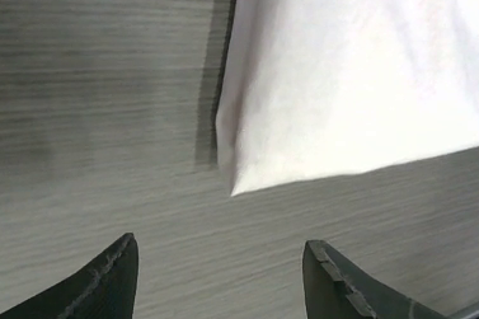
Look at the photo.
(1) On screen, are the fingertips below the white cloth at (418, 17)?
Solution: yes
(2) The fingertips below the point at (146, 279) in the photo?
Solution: no
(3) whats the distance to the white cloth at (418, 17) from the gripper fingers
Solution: roughly 11.3 cm
